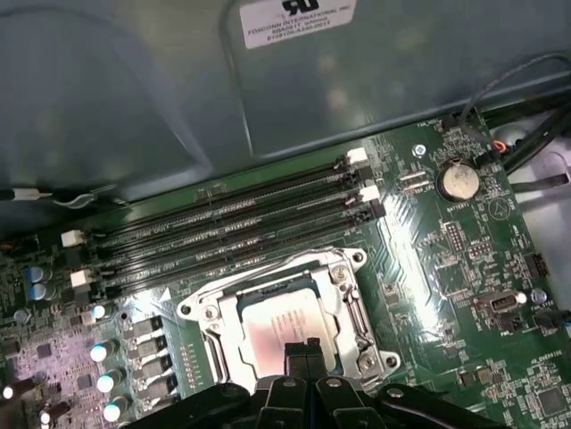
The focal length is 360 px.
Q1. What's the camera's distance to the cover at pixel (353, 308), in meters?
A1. The camera is 0.180 meters from the cover at pixel (353, 308).

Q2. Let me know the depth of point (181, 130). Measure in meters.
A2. Somewhere near 0.135 meters.

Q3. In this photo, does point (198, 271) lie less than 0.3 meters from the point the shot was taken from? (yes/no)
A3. yes

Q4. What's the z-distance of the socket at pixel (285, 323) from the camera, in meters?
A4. It's roughly 0.176 meters from the lens.

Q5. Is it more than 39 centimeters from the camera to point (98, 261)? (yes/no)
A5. no

